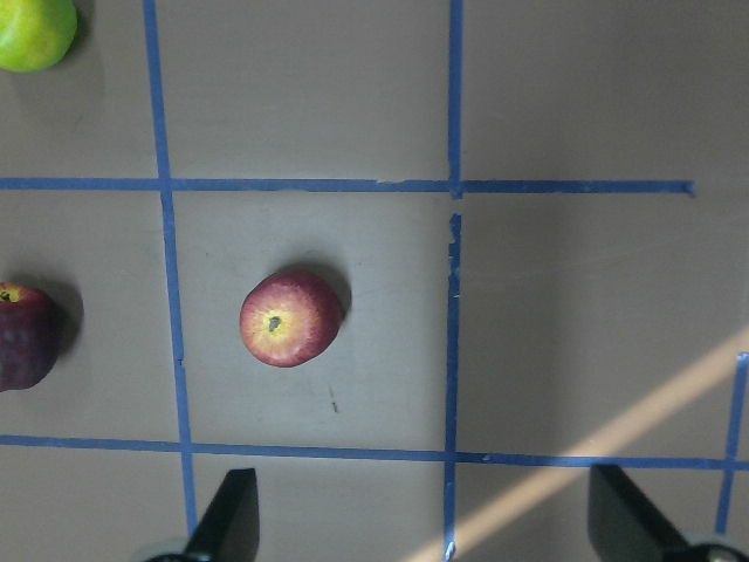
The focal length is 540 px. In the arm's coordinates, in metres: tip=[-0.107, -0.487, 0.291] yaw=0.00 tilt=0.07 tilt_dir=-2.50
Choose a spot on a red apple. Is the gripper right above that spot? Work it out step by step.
Red apple: at (293, 313)
Going straight down, the gripper lands at: (414, 295)
Gap right in the picture ≈ -0.091 m
Gap up in the picture ≈ -0.002 m
Picture right, in the arm's axes = (cos(yaw), sin(yaw)) = (cos(0.00), sin(0.00)) = (1.000, 0.000)
Picture up, in the arm's axes = (-sin(yaw), cos(yaw)) = (0.000, 1.000)
Move = gap right × picture right + gap up × picture up = -0.091 × (1.000, 0.000) + (-0.002) × (0.000, 1.000) = (-0.091, -0.002) m
Goal = tip + move = (-0.107, -0.487) + (-0.091, -0.002) = (-0.198, -0.489) m
Distance to move = √((-0.091)² + (-0.002)²) = 0.091 m
Lined up (within 0.02 m)? 0.091 ≥ 0.02, so no
